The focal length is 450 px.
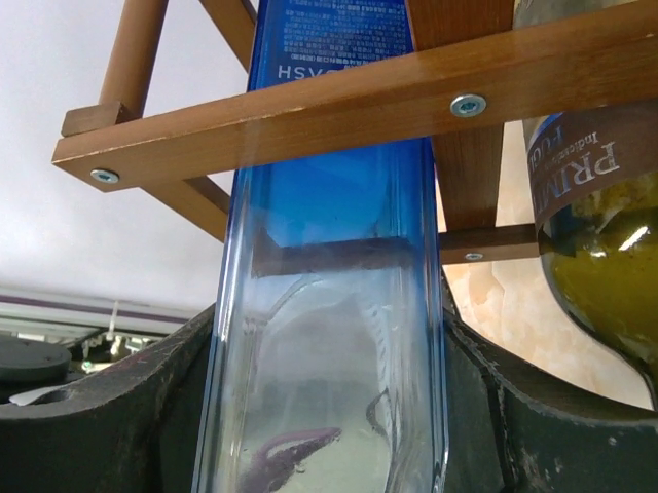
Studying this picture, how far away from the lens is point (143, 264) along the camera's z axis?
488 millimetres

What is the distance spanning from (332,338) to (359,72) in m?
0.06

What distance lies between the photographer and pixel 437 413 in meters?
0.10

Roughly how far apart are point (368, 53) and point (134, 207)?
1.128 ft

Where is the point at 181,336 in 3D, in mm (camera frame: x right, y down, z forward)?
(-36, 22, 109)

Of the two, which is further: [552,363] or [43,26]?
[43,26]

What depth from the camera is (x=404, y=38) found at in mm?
147

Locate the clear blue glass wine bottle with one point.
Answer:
(327, 236)

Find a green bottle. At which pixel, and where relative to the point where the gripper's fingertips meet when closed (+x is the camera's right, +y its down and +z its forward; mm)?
[656, 277], offset (79, -14, -44)

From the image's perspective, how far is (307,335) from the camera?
0.351 ft

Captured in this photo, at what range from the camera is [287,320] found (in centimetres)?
10.8

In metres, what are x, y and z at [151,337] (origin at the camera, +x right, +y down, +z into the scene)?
(-0.218, 0.112, 0.550)

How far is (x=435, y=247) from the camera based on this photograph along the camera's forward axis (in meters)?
0.12

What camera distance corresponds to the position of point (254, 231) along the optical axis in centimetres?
11.7

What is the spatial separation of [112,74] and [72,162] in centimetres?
3.3

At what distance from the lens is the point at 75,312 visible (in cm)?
51.5

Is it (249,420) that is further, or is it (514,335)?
(514,335)

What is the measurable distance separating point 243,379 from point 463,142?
8.7 centimetres

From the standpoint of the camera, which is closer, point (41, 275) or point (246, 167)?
point (246, 167)
